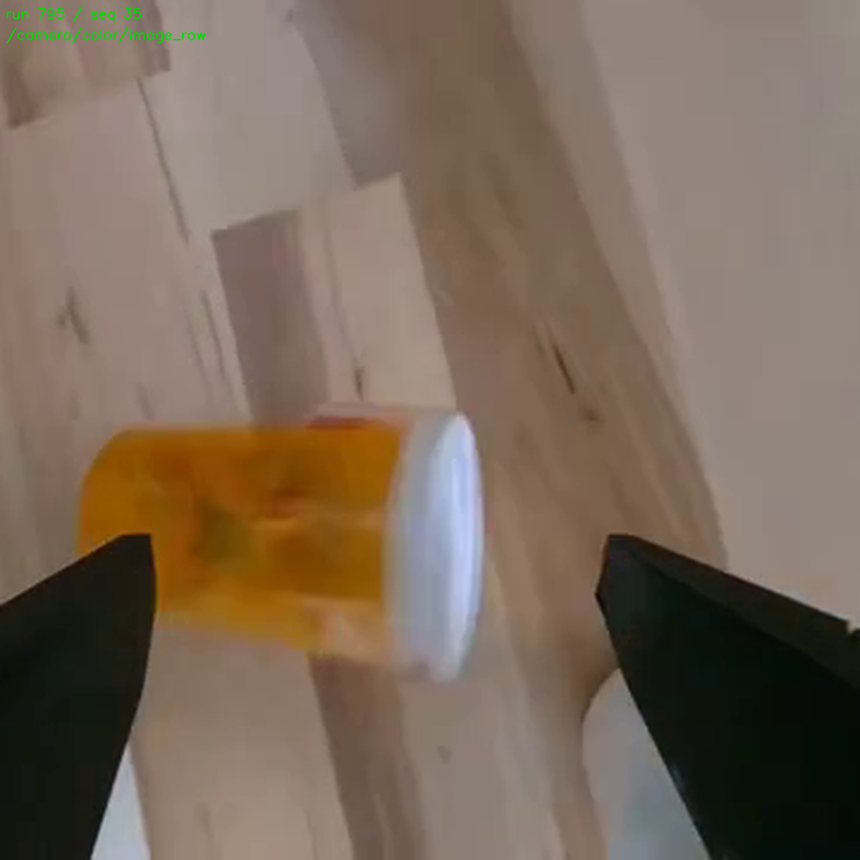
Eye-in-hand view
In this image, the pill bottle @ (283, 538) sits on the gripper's left.
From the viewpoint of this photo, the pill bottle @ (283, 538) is 13.4 cm away.
